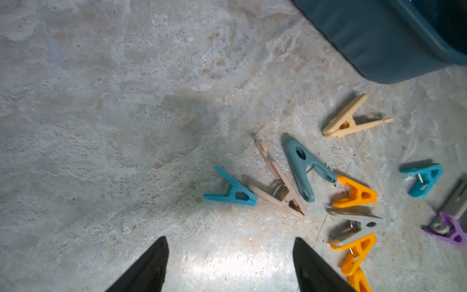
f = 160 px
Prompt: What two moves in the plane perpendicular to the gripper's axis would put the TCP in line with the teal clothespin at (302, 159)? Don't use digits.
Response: Right: sixty-five millimetres; up: twelve millimetres.

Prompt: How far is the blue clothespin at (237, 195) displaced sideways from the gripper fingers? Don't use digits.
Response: Right: six millimetres.

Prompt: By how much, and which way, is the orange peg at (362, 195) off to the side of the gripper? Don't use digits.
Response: Right: one hundred thirty-nine millimetres.

